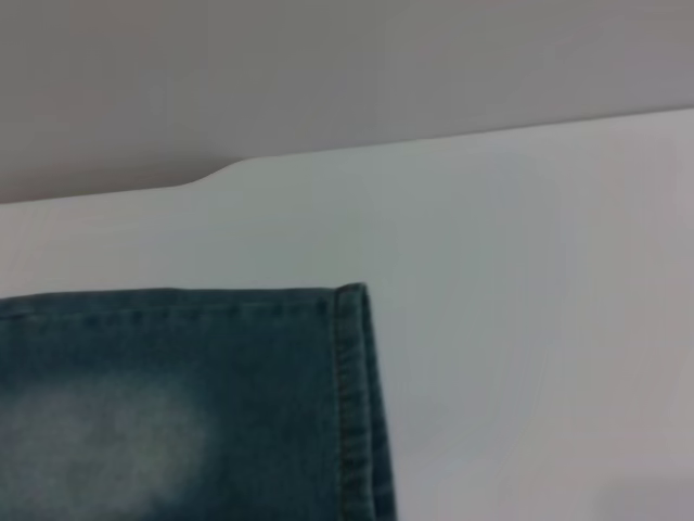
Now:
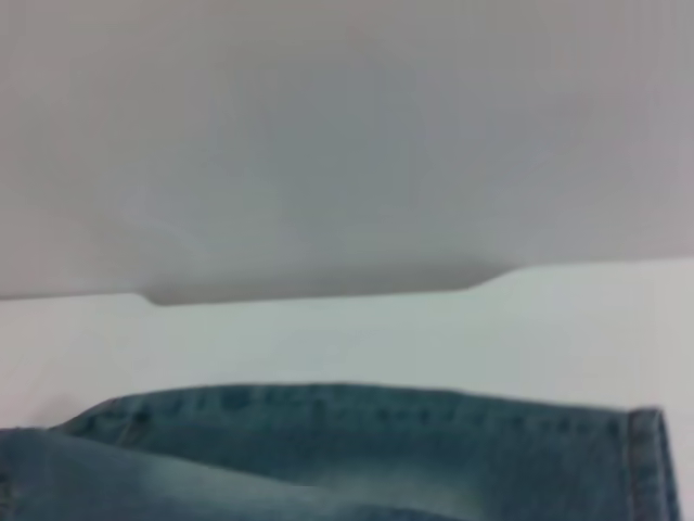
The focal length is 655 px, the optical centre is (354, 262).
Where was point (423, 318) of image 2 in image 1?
[140, 216]
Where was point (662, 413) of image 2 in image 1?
[365, 287]
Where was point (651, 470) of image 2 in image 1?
[354, 340]
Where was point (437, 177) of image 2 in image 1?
[138, 55]
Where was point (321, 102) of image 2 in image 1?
out of view
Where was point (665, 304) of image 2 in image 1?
[374, 185]
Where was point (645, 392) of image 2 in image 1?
[353, 269]
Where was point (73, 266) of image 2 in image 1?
out of view
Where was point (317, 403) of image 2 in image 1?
[14, 318]
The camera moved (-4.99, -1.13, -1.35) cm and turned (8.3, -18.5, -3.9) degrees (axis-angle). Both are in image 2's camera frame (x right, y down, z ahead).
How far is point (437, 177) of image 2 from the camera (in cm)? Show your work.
Match in image 1: (138, 55)
Lens distortion: small
Without the rotation = (138, 55) rotated by (-8.3, 18.5, 3.9) degrees = (371, 157)
Parallax in x = 371 - 437 = -66 px
Pixels from centre = 371 - 354 = 17 px
Depth = (focal length * move right - pixels from centre * move ahead) / parallax = (655 * (-4.99) - 17 * (-1.35)) / (-66) = (-3268.45 - (-22.95)) / (-66) = -3245.5 / (-66) = 49.2 cm
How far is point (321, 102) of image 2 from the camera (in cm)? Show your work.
Match in image 1: out of view, so can't triangulate
Depth by eye: about 48.8 cm
